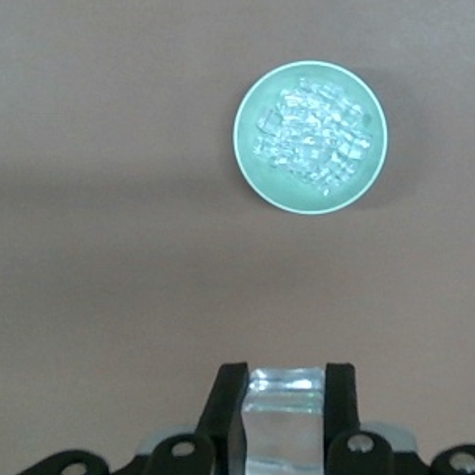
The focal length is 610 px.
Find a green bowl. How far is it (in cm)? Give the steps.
Position in the image: (276, 184)
Opposite edges: (233, 137), (386, 137)
Span in the image = 386 - 233 = 153 px
Real span ≈ 13.7 cm
Depth = focal length · real span / span in the image = 610 · 13.7 / 153 = 54.6 cm
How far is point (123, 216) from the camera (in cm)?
60.4
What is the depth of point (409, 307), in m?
0.61
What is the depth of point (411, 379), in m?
0.62
